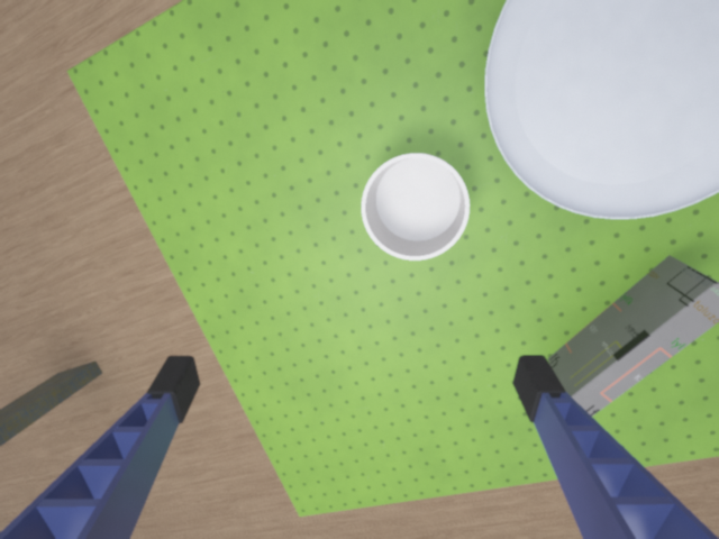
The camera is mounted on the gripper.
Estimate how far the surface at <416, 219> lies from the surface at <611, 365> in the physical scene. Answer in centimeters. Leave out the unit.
21.3
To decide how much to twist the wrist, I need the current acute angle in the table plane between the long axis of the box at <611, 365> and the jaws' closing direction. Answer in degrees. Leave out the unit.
53
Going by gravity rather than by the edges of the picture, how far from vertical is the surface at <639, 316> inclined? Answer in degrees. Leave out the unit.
0
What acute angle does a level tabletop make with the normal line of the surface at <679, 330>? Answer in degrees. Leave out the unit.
90
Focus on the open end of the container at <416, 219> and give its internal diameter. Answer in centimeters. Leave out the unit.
8.7
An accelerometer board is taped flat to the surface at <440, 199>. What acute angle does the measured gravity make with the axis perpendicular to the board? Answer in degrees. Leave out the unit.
0
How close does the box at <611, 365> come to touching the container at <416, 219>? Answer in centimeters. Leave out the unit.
16.4
